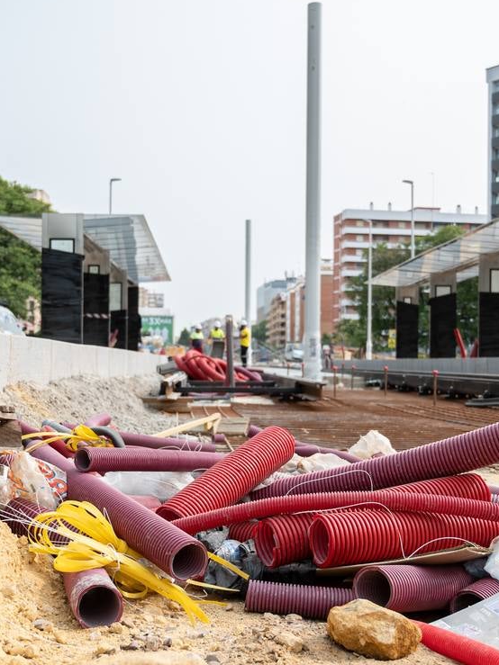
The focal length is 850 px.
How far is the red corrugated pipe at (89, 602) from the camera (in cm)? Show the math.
Endpoints: (66, 598), (123, 598)
Physical size ≈ 24.6 cm
Size in the image = 123 − 66 = 57 px
Depth = focal length × physical size ÷ size in the image = 850 × 24.6 ÷ 57 = 366.8 cm
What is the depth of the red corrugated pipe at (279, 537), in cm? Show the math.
Endpoints: (253, 538), (309, 538)
Physical size ≈ 27.4 cm
Size in the image = 309 − 253 = 56 px
Depth = focal length × physical size ÷ size in the image = 850 × 27.4 ÷ 56 = 415.9 cm
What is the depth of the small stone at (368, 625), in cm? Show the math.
Endpoints: (328, 613), (416, 649)
Physical size ≈ 37.2 cm
Size in the image = √((416 − 328)² + (649 − 613)²) = 95 px
Depth = focal length × physical size ÷ size in the image = 850 × 37.2 ÷ 95 = 332.8 cm
